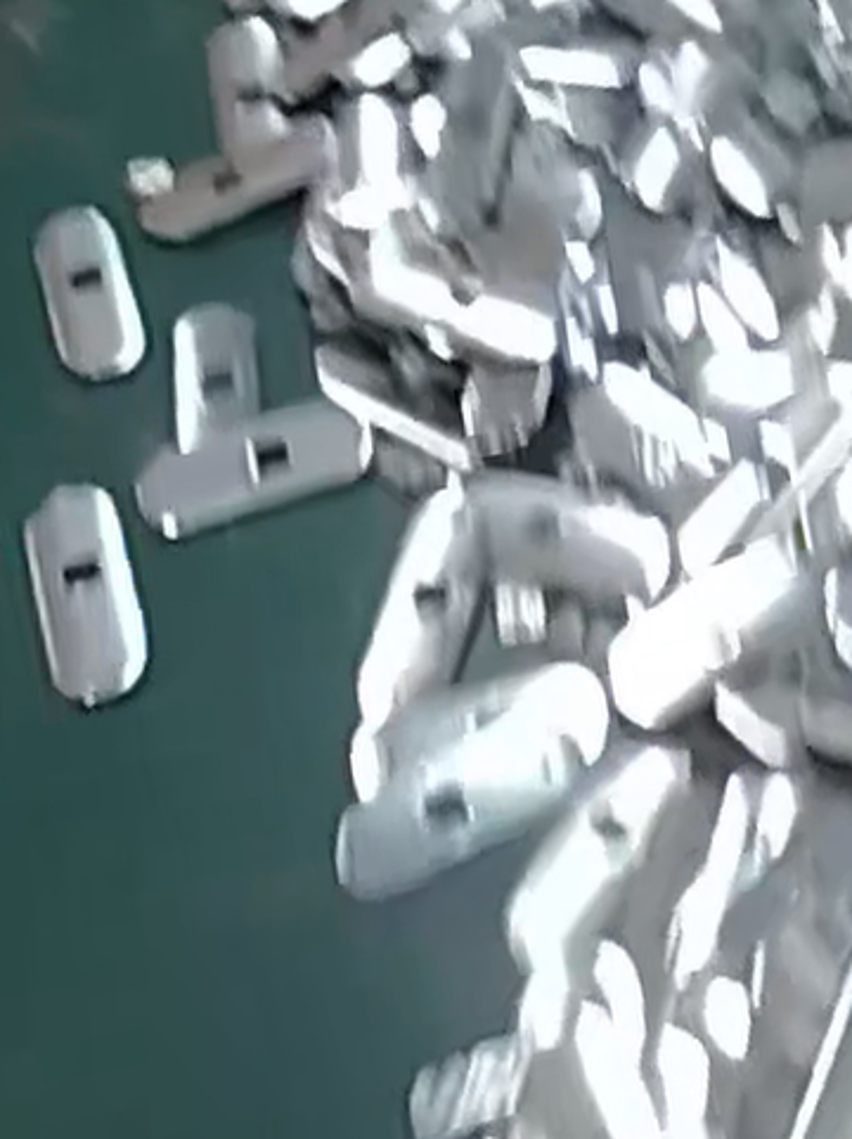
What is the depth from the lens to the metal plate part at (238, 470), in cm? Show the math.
Opposite edges: (137, 506), (362, 432)
Physical span across the line of sight ≈ 5.3 cm
Span in pixels = sqrt((362 - 137)^2 + (506 - 432)^2) = 237 px
Focal length ≈ 1780 px
Distance = focal length * physical span / span in pixels = 1780 * 5.3 / 237 = 39.8 cm
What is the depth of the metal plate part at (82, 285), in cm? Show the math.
Opposite edges: (65, 209), (111, 384)
Physical span across the line of sight ≈ 4.4 cm
Span in pixels = sqrt((111 - 65)^2 + (384 - 209)^2) = 181 px
Distance = focal length * physical span / span in pixels = 1780 * 4.4 / 181 = 43.3 cm
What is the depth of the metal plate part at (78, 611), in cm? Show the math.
Opposite edges: (61, 486), (109, 706)
Physical span across the line of sight ≈ 4.8 cm
Span in pixels = sqrt((109 - 61)^2 + (706 - 486)^2) = 225 px
Distance = focal length * physical span / span in pixels = 1780 * 4.8 / 225 = 38.0 cm
